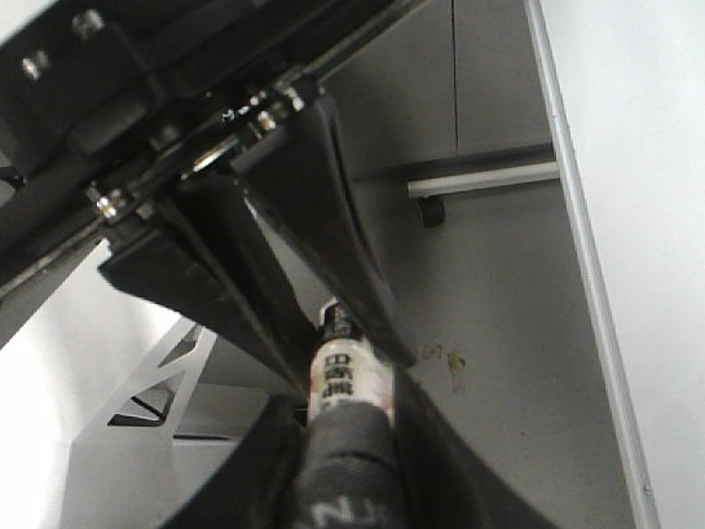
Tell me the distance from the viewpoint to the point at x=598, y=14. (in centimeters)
48.9 centimeters
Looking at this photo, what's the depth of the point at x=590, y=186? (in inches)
18.6 inches
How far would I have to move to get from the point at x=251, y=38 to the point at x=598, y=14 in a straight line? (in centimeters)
44.5 centimeters
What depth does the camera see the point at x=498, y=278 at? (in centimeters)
120.1 centimeters
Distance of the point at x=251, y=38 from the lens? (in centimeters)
12.1 centimeters
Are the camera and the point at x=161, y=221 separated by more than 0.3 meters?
Nope
